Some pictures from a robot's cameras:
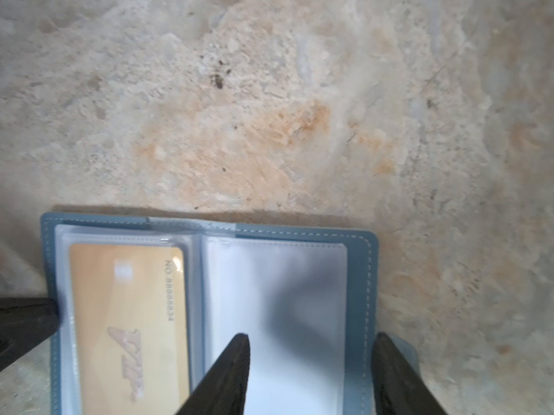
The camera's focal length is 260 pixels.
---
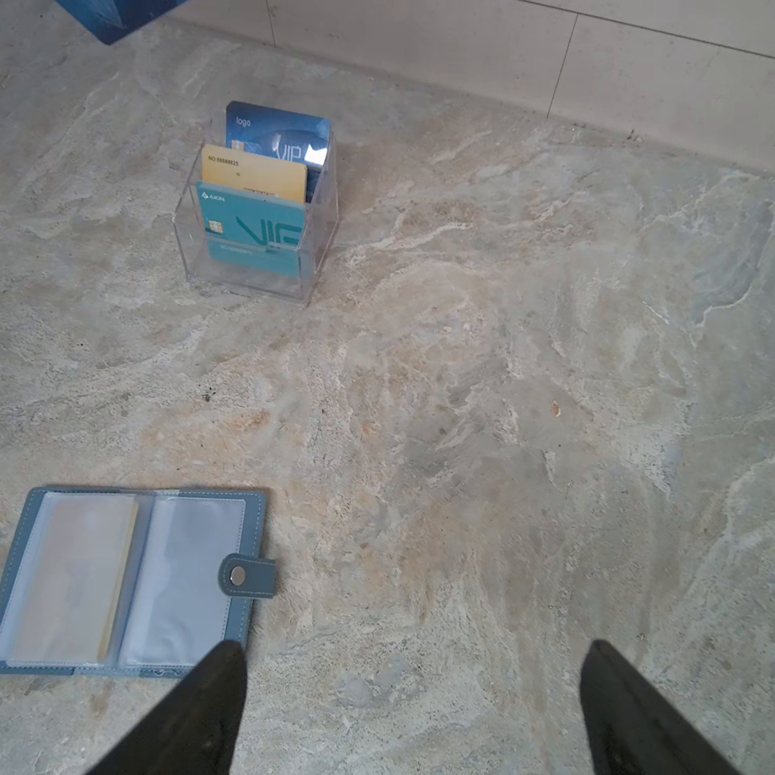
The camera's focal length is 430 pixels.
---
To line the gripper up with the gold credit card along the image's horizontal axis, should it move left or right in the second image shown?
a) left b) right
a) left
